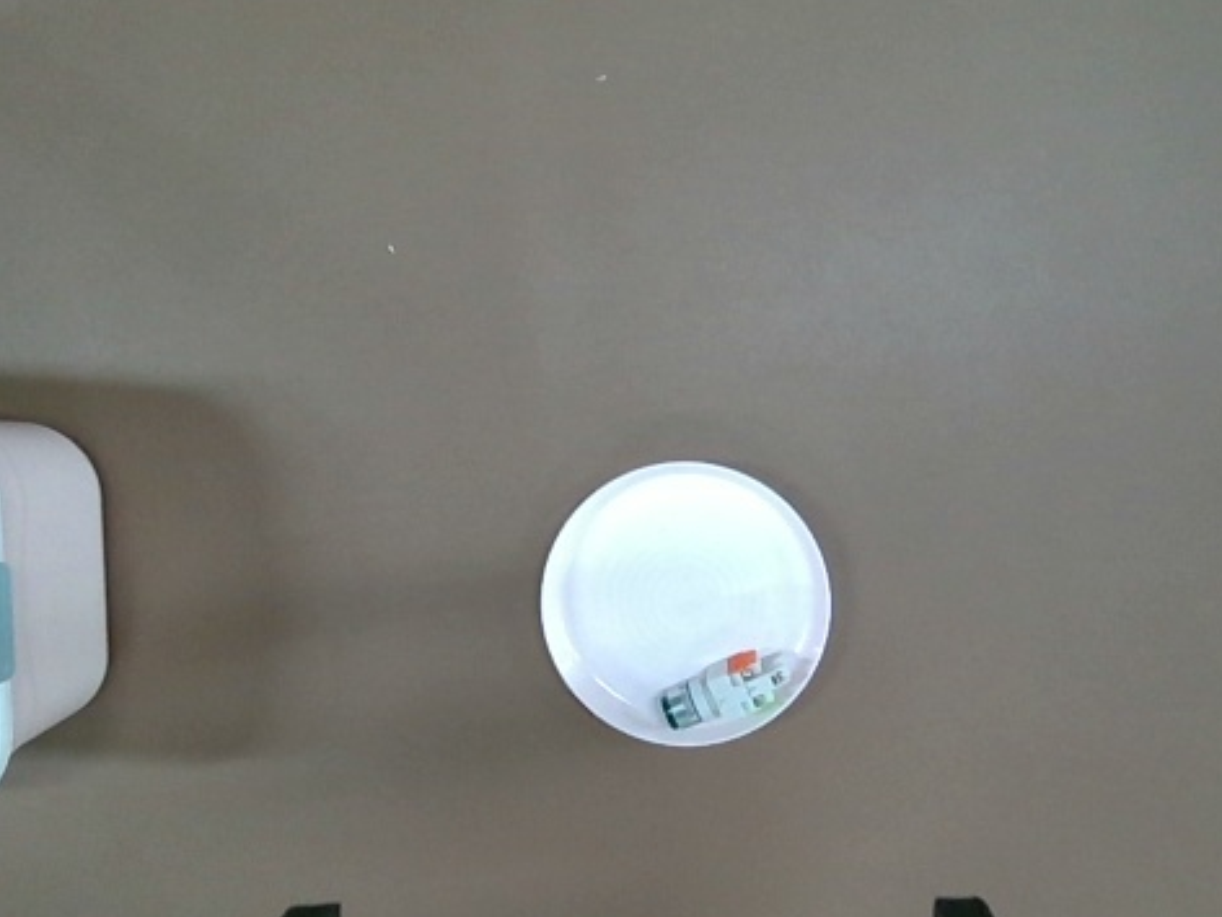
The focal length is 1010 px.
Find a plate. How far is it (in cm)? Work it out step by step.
Position in the image: (684, 571)
Edge pixels: (542, 603), (829, 603)
Size in the image = 829 − 542 = 287 px
True size ≈ 18.5 cm
Depth = focal length × true size ÷ size in the image = 1010 × 18.5 ÷ 287 = 65.1 cm
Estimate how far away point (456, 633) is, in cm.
66.6
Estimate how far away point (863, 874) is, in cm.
68.1
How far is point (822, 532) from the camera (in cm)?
64.8
